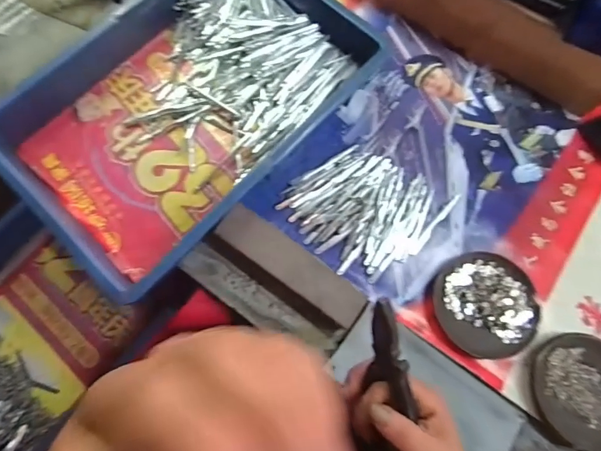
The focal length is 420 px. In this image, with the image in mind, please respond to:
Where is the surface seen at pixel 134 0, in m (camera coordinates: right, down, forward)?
(-0.212, -0.287, 0.503)

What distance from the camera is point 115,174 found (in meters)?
0.515

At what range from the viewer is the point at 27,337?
2.064 feet

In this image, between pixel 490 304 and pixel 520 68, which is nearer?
pixel 490 304

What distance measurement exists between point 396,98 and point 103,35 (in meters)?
0.390

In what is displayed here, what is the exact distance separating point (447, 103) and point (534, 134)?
0.121m

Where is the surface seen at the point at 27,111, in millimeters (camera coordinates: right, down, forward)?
(-325, -136, 465)

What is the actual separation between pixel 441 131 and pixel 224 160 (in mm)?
291

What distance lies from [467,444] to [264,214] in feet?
1.092

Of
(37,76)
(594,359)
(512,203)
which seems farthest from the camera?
(512,203)

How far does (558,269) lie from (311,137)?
338mm

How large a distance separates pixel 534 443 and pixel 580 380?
8.4 cm

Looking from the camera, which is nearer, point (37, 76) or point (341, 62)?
point (37, 76)

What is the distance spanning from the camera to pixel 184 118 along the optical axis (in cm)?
53.0

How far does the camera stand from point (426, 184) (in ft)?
1.793

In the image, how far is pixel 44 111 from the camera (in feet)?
1.609

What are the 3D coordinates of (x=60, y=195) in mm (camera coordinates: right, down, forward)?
(-297, -37, 493)

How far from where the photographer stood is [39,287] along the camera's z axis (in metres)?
0.642

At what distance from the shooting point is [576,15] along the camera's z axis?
485 mm

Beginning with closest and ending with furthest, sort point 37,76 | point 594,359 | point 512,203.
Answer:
1. point 37,76
2. point 594,359
3. point 512,203

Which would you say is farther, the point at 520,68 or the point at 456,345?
the point at 520,68

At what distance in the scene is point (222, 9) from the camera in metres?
0.545

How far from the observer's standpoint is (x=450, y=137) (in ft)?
1.871
